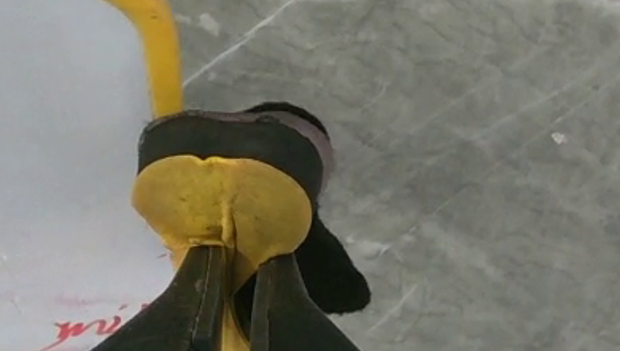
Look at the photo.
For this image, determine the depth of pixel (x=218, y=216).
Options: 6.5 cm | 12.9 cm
12.9 cm
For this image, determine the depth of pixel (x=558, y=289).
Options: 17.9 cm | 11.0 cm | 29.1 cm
29.1 cm
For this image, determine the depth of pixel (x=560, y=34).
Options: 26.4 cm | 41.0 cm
26.4 cm
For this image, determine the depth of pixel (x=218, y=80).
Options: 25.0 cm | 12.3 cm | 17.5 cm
25.0 cm
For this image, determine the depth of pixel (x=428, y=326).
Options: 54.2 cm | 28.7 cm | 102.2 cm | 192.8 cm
28.7 cm
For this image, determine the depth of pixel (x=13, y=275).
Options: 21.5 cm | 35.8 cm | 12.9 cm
21.5 cm
